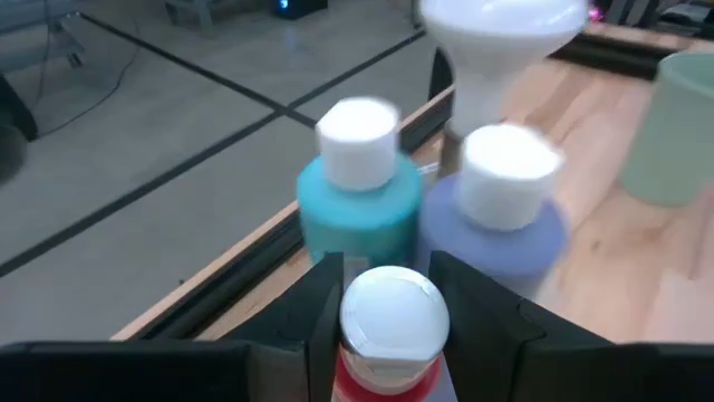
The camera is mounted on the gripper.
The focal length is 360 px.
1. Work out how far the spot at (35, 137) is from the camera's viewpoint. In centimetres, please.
201.6 centimetres
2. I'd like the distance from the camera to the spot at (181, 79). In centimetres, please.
245.5 centimetres
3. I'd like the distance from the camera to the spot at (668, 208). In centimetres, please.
31.0 centimetres
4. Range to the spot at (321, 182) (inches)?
5.3 inches
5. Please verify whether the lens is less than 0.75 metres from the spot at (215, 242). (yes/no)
No
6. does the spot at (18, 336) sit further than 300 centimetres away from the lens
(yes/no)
No
